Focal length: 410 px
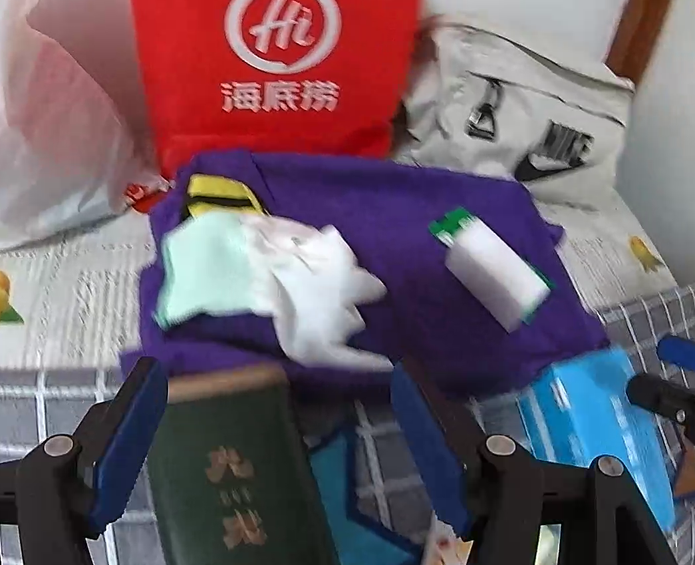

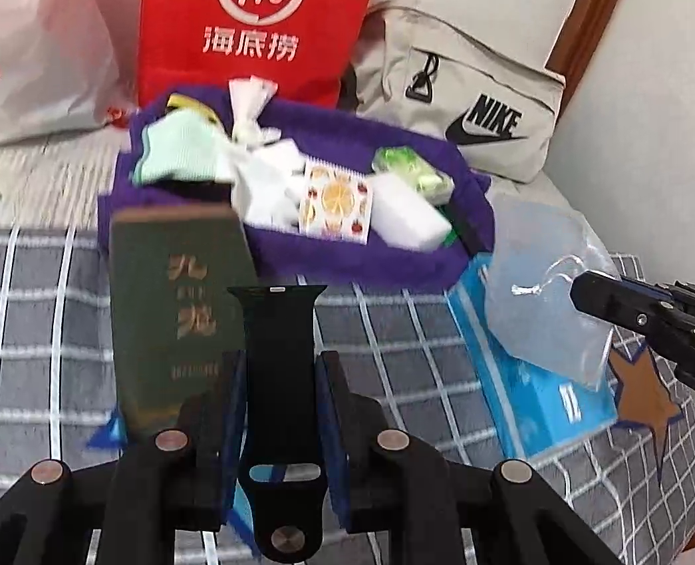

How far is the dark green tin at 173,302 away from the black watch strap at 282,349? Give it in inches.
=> roughly 3.3 in
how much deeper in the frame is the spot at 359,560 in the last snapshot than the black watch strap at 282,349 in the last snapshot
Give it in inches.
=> roughly 2.5 in
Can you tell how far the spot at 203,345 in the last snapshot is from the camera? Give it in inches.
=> roughly 6.9 in
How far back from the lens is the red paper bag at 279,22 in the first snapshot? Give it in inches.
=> roughly 10.1 in
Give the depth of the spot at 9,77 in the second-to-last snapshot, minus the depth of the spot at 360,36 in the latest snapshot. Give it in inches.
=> -11.7 in
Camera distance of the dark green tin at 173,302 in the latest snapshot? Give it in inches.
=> roughly 7.1 in
